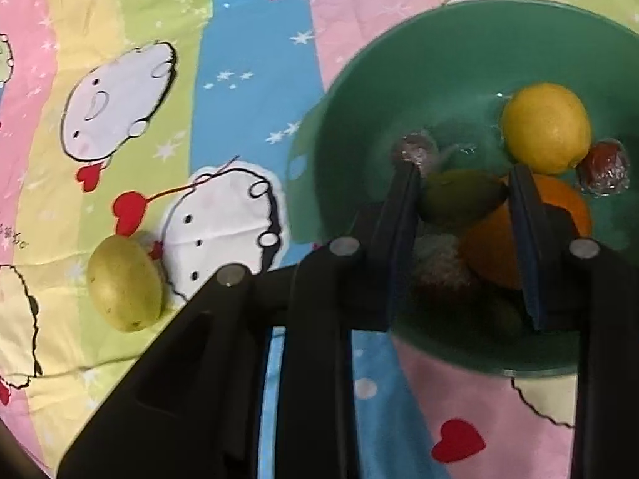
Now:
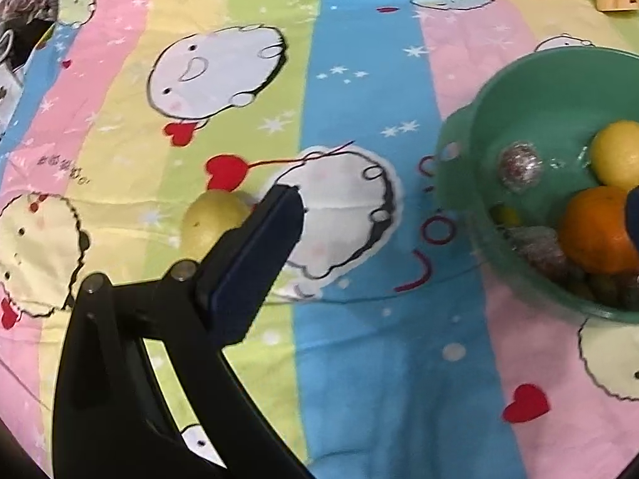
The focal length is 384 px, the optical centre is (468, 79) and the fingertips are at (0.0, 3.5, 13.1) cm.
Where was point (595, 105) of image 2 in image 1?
[502, 69]
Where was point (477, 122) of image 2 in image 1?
[341, 114]
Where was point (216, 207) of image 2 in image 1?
[106, 260]
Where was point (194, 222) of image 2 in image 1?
[91, 278]
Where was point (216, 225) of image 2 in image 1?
[108, 278]
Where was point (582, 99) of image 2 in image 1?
[484, 63]
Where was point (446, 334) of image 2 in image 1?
[353, 370]
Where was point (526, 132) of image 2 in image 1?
[422, 114]
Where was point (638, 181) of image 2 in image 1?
[563, 159]
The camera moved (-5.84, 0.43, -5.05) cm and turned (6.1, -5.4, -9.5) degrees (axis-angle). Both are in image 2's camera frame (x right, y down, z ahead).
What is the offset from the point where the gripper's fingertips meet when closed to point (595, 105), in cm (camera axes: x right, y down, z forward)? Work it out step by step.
Match in image 1: (502, 69)
Lens distortion: too large to triangulate
Depth ≈ 30.2 cm
Right of the camera ≈ 10.4 cm
Down from the camera ≈ 2.2 cm
From the fingertips = (right, down, depth) − fingertips = (10.4, 2.2, 30.2) − (0.0, 3.5, 13.1) = (10.4, -1.3, 17.1) cm
Between the fingers? no
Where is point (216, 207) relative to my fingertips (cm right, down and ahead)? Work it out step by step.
Match in image 1: (106, 260)
Lens distortion: too large to triangulate
Depth ≈ 18.4 cm
Right of the camera ≈ -15.1 cm
Down from the camera ≈ 7.7 cm
From the fingertips = (right, down, depth) − fingertips = (-15.1, 7.7, 18.4) − (0.0, 3.5, 13.1) = (-15.1, 4.2, 5.3) cm
Between the fingers? no
